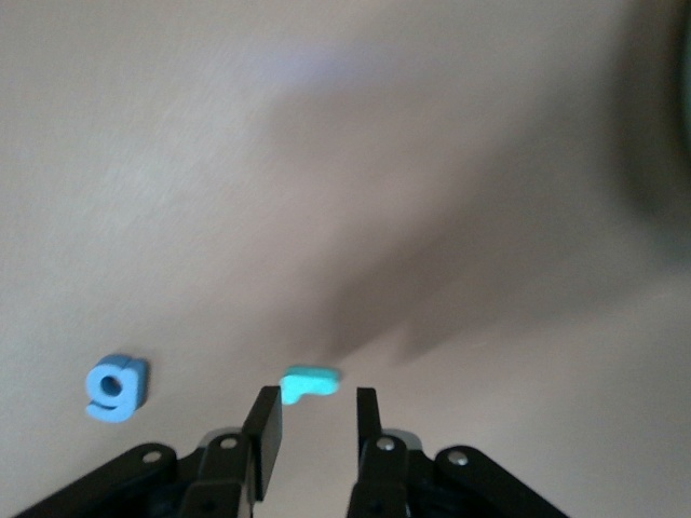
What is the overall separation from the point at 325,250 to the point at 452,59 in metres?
0.092

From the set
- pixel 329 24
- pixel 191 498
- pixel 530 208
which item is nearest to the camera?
pixel 191 498

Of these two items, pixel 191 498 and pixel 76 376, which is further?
pixel 76 376

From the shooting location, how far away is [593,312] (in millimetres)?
194

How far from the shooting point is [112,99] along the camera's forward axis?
6.43 inches

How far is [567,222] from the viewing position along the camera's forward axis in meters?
0.180

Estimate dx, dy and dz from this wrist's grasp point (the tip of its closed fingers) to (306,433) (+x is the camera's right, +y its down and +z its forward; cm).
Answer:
(-1.1, 2.9, 5.1)

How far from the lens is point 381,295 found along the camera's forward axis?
0.191 metres

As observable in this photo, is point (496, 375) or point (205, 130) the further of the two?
point (496, 375)

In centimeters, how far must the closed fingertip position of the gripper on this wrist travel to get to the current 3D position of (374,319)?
5.0

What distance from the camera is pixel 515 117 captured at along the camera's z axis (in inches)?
6.54

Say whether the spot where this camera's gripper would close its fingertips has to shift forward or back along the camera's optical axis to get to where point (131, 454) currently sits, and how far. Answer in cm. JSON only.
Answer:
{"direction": "back", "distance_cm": 5.5}

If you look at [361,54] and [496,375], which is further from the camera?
[496,375]

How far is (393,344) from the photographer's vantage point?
19.9 centimetres

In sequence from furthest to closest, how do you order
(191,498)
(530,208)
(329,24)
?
(530,208) → (329,24) → (191,498)

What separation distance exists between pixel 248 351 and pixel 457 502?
124 millimetres

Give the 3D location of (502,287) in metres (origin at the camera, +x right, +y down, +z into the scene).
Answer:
(0.070, 0.012, 0.190)

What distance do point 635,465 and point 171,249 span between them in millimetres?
264

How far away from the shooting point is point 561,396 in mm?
209

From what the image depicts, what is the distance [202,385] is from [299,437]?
5.6 cm

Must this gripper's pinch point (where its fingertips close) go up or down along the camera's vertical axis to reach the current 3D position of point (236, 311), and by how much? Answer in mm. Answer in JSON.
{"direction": "up", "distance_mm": 36}

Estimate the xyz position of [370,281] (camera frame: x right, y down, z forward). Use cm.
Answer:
(1.0, 0.9, 18.8)

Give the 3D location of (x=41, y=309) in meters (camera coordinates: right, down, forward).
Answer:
(-0.142, 0.023, 0.192)

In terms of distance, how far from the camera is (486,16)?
155 mm

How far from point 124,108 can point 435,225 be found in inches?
5.32

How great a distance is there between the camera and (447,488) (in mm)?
104
